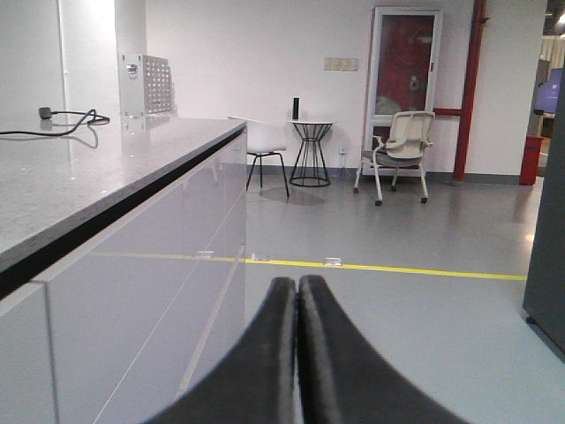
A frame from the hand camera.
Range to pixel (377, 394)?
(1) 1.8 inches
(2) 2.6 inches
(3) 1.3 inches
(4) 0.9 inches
2

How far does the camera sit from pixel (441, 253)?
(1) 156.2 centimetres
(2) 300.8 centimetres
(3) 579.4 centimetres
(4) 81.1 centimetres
2

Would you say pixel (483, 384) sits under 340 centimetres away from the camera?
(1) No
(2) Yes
2

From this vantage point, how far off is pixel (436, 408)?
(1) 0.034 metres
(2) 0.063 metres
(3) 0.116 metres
2

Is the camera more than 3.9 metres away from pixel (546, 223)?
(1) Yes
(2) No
2

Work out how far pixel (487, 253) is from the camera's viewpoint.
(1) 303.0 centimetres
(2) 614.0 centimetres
1

